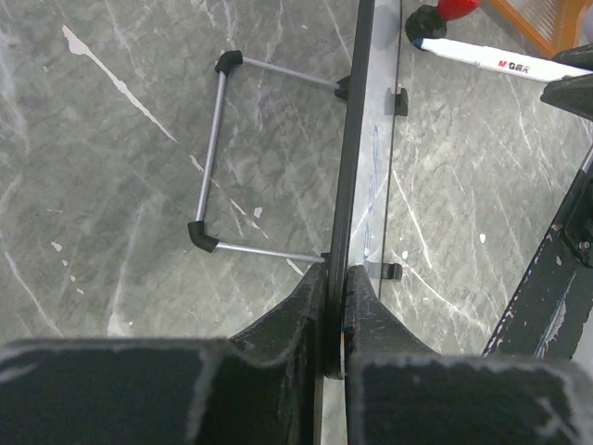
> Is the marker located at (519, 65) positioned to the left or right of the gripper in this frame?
The answer is right.
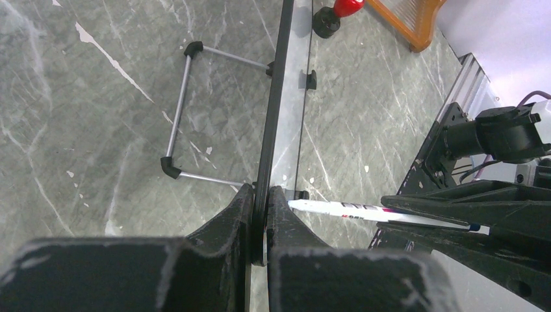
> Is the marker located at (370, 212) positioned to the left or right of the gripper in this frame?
The answer is right.
